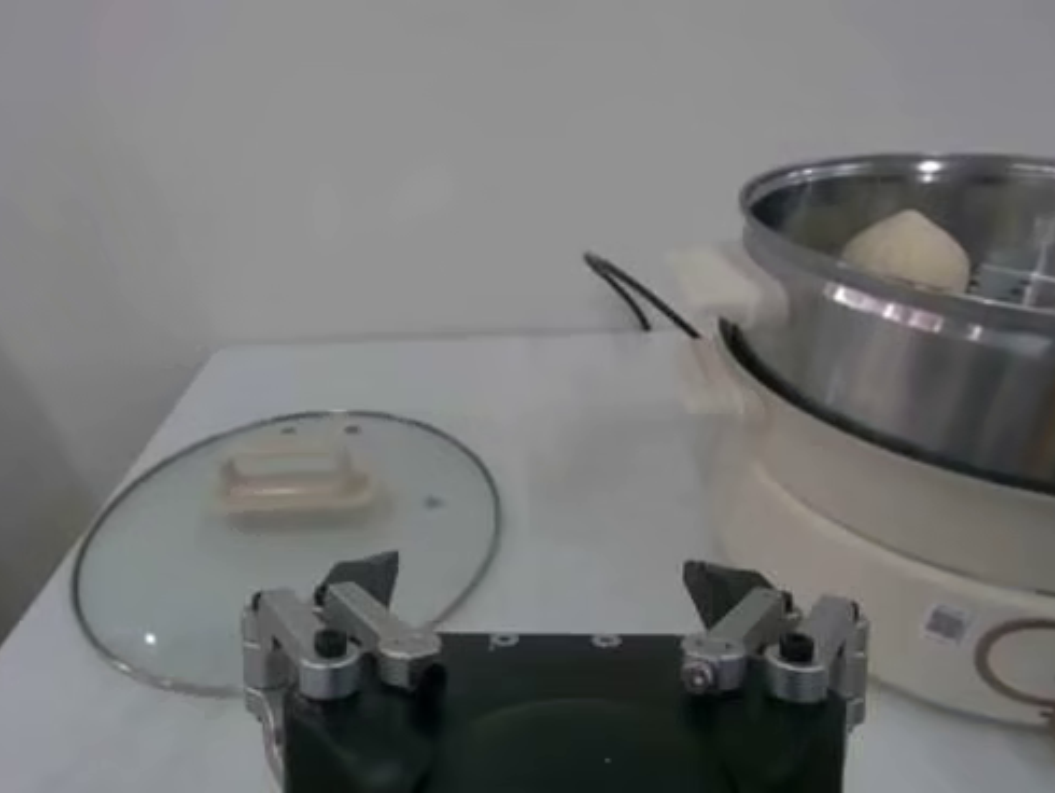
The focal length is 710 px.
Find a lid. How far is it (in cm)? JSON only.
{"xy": [289, 529], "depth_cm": 49.1}
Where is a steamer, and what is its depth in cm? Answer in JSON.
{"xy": [976, 326], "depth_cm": 27.0}
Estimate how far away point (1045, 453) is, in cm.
27.5
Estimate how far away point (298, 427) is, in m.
0.60
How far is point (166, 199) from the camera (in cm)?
67.8
